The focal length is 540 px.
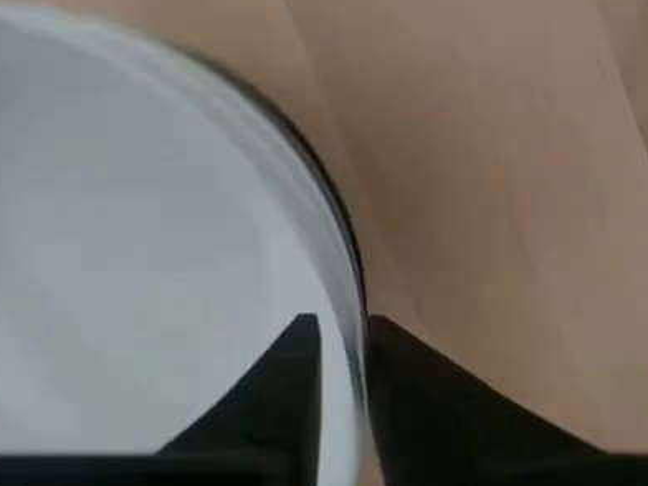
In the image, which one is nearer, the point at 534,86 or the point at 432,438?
the point at 432,438

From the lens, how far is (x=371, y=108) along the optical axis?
0.201m

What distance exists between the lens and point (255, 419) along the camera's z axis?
6.4 centimetres

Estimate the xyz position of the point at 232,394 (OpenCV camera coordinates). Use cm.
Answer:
(-1.2, 2.0, 7.2)

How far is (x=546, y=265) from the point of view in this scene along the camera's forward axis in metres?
0.203

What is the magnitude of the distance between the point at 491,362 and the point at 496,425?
159mm

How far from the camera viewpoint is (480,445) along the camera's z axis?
5.9 centimetres

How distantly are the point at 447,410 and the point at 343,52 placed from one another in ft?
0.522

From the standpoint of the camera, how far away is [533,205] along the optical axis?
0.654 ft

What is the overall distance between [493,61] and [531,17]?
0.018 m

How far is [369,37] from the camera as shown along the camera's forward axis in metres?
0.196

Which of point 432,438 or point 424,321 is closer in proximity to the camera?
point 432,438

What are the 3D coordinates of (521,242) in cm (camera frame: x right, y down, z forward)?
(7.3, 0.0, 20.3)

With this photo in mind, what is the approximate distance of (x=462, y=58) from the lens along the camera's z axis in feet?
0.632

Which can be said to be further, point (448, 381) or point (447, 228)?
point (447, 228)

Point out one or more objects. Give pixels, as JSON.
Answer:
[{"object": "top white bowl", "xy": [12, 252]}]

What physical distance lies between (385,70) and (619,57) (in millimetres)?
77

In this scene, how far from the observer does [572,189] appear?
0.643 feet
